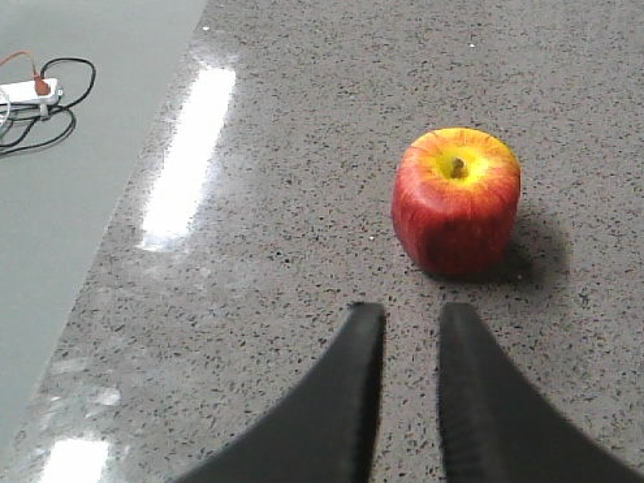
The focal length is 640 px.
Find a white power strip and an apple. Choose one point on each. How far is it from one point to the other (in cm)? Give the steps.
White power strip: pixel (20, 93), depth ≈ 173.3 cm
Apple: pixel (459, 176), depth ≈ 31.7 cm
Difference in the image plane ≈ 110.6 cm
Depth difference = 173.3 - 31.7 = 141.6 cm
Straight-line distance = √(difference in the image plane² + depth difference²) = √(110.6² + 141.6²) = 179.7 cm
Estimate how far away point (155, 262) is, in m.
0.345
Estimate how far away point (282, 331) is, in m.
0.317
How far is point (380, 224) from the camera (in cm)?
36.7
